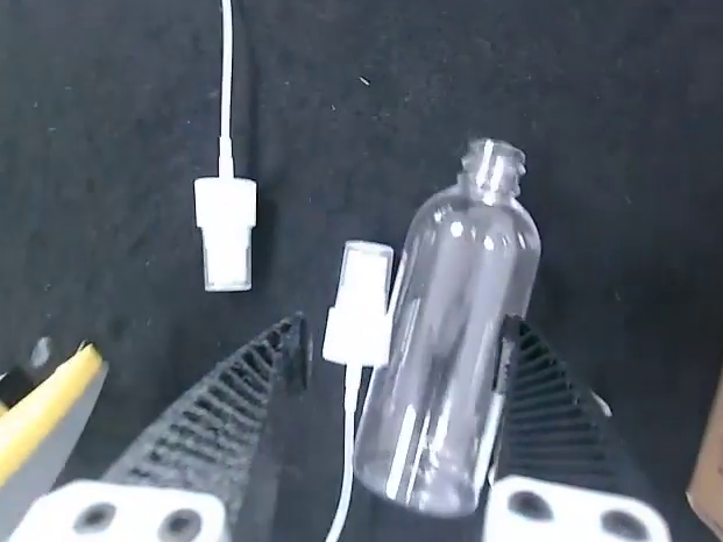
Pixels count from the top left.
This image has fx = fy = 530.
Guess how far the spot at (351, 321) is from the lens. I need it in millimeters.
~175 mm
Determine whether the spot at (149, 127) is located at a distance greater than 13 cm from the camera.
yes
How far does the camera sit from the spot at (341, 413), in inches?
~7.6 in
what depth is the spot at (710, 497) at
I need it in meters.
~0.152 m
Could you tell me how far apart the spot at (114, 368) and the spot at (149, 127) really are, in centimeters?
~9.8 cm
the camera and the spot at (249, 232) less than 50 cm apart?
yes
